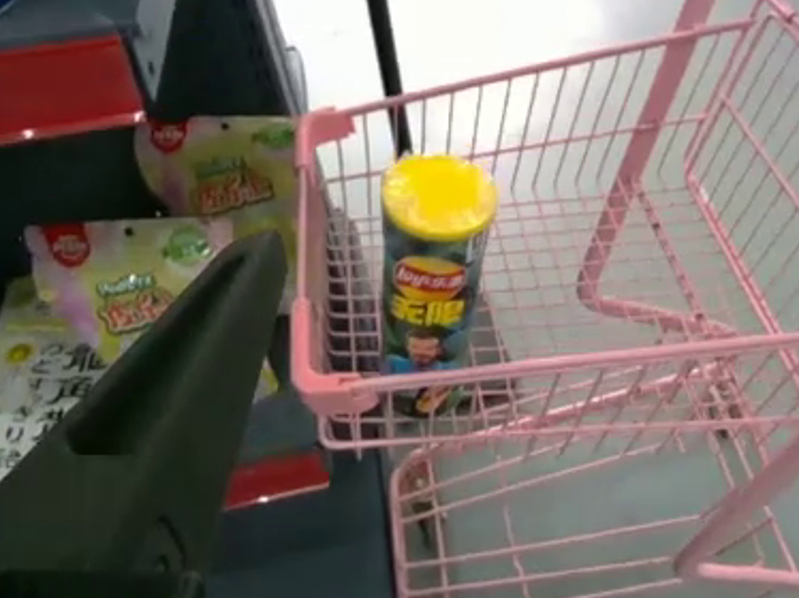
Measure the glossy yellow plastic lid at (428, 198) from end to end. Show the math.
Real span ≈ 6.6 cm
Endpoints: (383, 198), (496, 198)
Span in pixels = 496 - 383 = 113 px
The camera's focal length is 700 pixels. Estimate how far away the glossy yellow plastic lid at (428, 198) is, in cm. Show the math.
Depth = focal length × real span / span in pixels = 700 × 6.6 / 113 = 40.9 cm
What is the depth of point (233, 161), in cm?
66.3
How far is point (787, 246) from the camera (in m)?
1.438
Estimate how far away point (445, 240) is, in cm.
39.8
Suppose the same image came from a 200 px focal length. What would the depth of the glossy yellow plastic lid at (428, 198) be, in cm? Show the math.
Depth = focal length × real span / span in pixels = 200 × 6.6 / 113 = 11.7 cm
